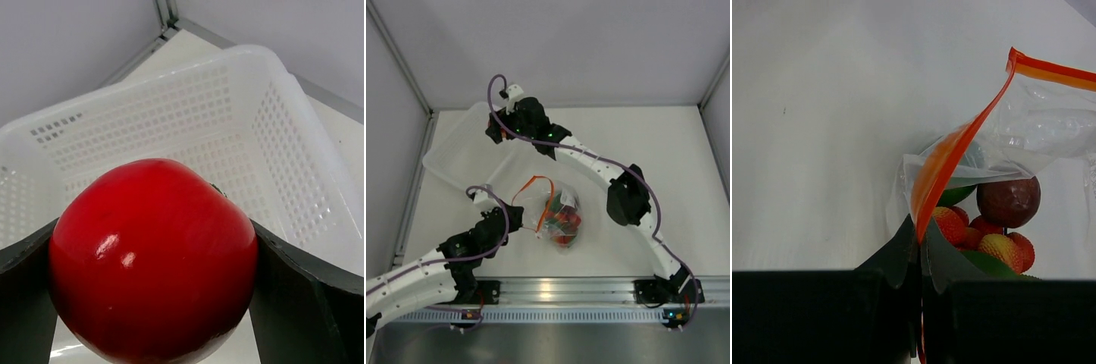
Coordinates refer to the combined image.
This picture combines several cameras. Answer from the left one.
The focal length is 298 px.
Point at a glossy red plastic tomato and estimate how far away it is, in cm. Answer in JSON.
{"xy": [148, 250], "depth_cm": 8.6}
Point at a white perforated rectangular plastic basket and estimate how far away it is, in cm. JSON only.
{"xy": [277, 136], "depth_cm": 32.0}
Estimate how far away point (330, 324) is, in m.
0.069
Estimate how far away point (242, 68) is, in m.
0.328
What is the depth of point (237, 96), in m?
0.357
